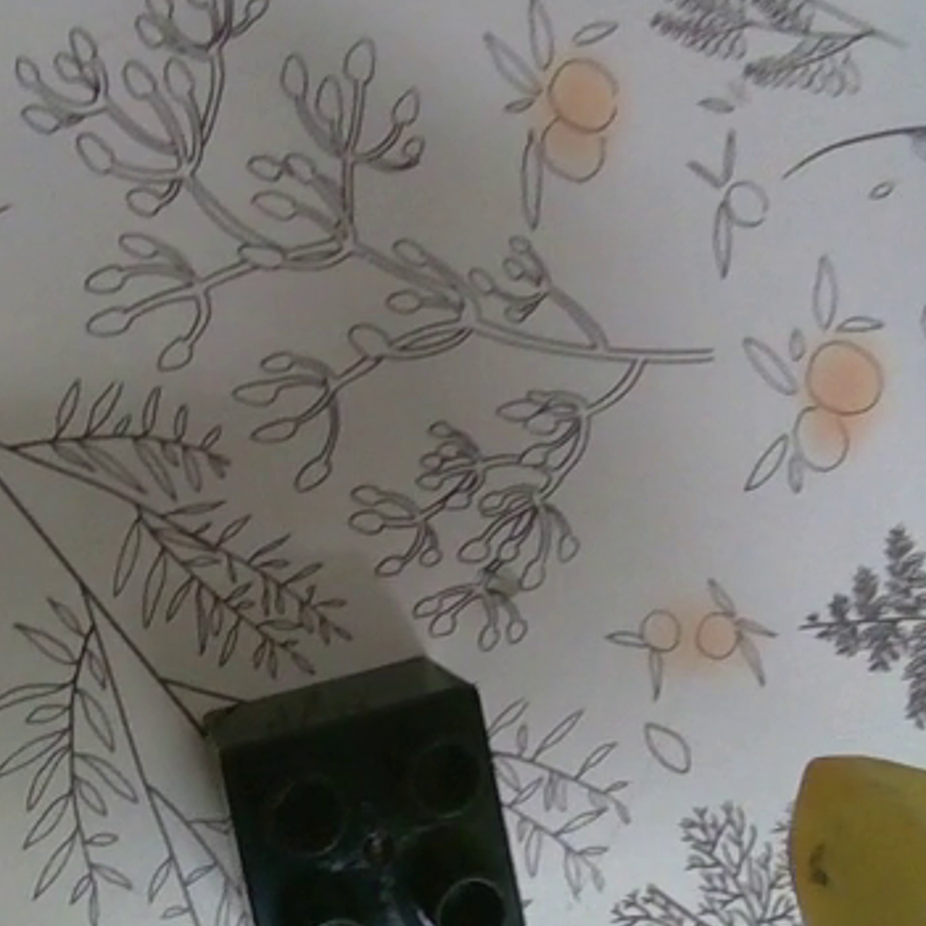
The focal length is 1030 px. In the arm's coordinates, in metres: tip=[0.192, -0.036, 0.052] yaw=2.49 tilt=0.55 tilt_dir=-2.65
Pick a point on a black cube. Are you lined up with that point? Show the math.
Black cube: pixel (365, 837)
Spot straight below the gripper: (290, 757)
Offset right in the image ≈ 0.008 m
Offset up in the image ≈ -0.010 m
Image right, in the arm's axes = (cos(yaw), sin(yaw)) = (cos(2.49), sin(2.49)) = (-0.795, 0.606)
Image up, in the arm's axes = (-sin(yaw), cos(yaw)) = (-0.606, -0.795)
Move = offset right * image right + offset up * image up = 0.008 * (-0.795, 0.606) + (-0.010) * (-0.606, -0.795) = (0.000, 0.013) m
Target = tip + move = (0.192, -0.036) + (0.000, 0.013) = (0.192, -0.023) m
Length of the move = sqrt(0.000^2 + 0.013^2) = 0.013 m
Lined up (within 0.02 m)? 0.013 < 0.02, so yes
